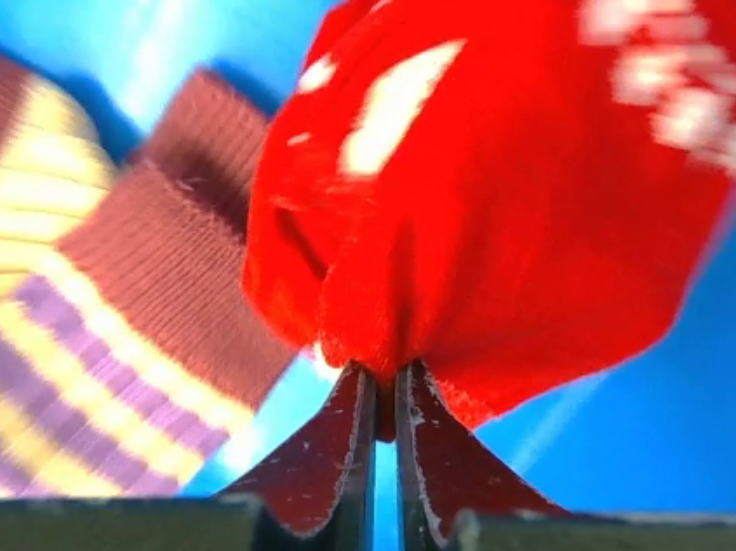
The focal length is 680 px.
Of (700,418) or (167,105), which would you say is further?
(700,418)

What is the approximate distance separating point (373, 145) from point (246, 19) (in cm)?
6.8

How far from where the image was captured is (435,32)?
0.516ft

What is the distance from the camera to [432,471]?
0.085 metres

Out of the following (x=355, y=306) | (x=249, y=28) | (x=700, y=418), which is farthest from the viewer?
(x=700, y=418)

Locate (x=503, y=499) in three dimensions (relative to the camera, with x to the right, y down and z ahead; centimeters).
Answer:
(1.5, 2.5, 7.5)

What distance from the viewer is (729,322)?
0.712 feet

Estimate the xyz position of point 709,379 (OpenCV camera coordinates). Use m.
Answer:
(0.117, 0.036, 0.227)

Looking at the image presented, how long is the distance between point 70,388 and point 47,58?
0.098m

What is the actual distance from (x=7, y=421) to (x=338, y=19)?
0.150m

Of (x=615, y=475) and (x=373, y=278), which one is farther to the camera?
(x=615, y=475)

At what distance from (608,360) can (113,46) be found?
16.2cm

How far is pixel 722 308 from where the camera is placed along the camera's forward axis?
0.215 metres

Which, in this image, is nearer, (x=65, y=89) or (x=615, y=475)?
(x=65, y=89)

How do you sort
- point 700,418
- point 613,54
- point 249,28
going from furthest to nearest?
point 700,418
point 249,28
point 613,54

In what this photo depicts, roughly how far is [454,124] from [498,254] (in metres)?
0.030

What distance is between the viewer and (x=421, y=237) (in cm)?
13.8

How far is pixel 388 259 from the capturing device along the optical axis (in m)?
0.135

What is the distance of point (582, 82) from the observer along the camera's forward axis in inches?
6.18

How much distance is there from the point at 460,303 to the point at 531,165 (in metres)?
0.036

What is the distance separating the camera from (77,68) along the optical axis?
0.204m

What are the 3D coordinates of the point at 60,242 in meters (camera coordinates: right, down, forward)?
(-0.087, -0.009, 0.197)

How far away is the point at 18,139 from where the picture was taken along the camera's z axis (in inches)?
7.78
